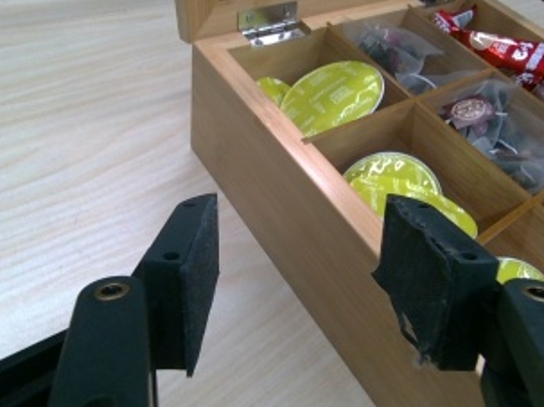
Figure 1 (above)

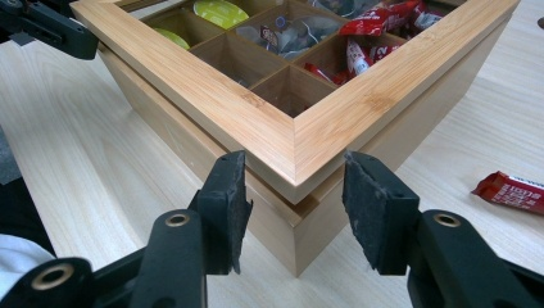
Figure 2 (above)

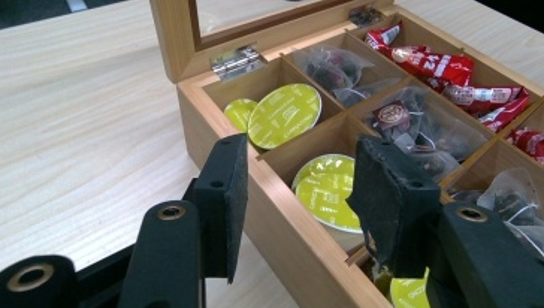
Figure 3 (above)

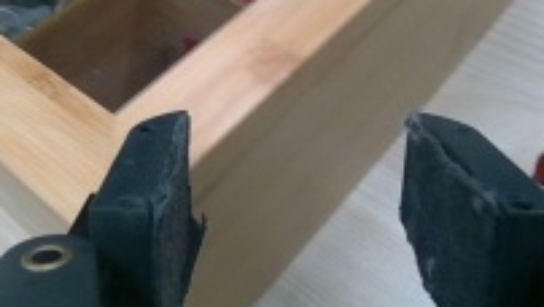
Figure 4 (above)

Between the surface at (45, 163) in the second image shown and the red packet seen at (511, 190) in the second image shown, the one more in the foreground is the red packet seen at (511, 190) in the second image shown.
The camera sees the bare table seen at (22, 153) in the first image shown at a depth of 0.223 meters.
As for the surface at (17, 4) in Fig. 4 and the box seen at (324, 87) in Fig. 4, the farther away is the surface at (17, 4) in Fig. 4.
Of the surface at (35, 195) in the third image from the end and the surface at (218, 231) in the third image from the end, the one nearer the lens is the surface at (218, 231) in the third image from the end.
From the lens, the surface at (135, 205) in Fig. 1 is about 0.215 meters away.
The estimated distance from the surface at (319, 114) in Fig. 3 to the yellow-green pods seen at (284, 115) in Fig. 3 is 0.023 meters.
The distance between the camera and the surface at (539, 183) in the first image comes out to 0.169 meters.
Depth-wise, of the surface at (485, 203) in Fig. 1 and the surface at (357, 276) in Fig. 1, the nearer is the surface at (357, 276) in Fig. 1.
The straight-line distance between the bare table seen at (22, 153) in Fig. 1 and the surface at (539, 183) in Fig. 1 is 0.267 meters.
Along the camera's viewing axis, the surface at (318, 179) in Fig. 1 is 0.149 meters out.
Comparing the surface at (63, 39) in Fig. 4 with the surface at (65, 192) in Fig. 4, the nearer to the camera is the surface at (65, 192) in Fig. 4.
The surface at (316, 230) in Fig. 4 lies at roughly 0.206 meters from the camera.
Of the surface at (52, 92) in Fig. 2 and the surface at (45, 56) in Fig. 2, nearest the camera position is the surface at (52, 92) in Fig. 2.
